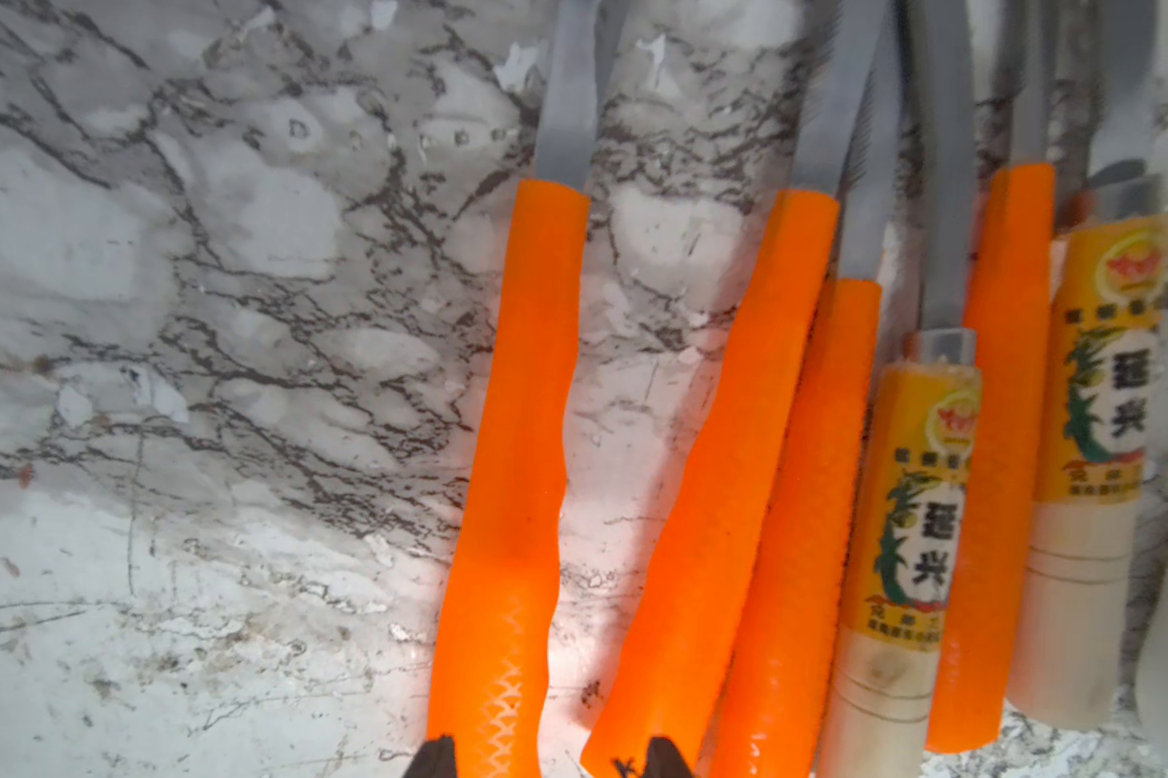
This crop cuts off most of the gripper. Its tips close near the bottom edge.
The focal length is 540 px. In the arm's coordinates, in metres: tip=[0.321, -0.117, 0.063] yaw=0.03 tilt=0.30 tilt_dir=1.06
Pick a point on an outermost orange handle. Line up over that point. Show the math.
Outermost orange handle: pixel (512, 466)
Where the gripper would land: (515, 665)
Gap right in the picture ~ 0.000 m
Gap up in the picture ~ 0.043 m
Picture right, in the arm's axes = (cos(yaw), sin(yaw)) = (cos(0.03), sin(0.03)) = (1.000, 0.030)
Picture up, in the arm's axes = (-sin(yaw), cos(yaw)) = (-0.030, 1.000)
Move = gap right * picture right + gap up * picture up = 0.000 * (1.000, 0.030) + 0.043 * (-0.030, 1.000) = (-0.001, 0.043) m
New position = tip + move = (0.321, -0.117) + (-0.001, 0.043) = (0.320, -0.074) m
Length of the move = sqrt((-0.001)**2 + 0.043**2) = 0.043 m
Lined up before the move (within 0.02 m)? 0.043 >= 0.02, so no
